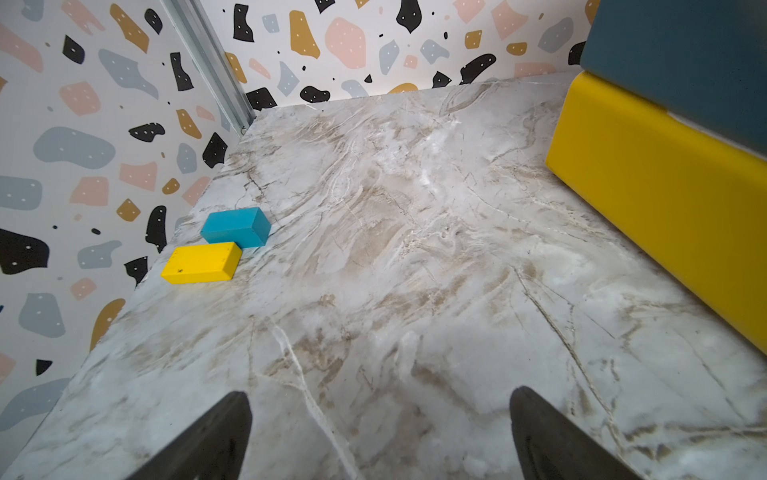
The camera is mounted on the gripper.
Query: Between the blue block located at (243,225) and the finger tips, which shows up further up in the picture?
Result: the blue block located at (243,225)
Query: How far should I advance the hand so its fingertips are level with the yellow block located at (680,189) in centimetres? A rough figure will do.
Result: approximately 8 cm
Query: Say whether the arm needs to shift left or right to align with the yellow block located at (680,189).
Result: right
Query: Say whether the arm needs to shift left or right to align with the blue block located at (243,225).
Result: left
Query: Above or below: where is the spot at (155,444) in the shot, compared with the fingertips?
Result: below
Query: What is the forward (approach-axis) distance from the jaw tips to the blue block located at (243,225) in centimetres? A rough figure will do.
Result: approximately 15 cm
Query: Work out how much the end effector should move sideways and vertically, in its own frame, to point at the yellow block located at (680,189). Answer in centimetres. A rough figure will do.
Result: right by 16 cm, up by 5 cm
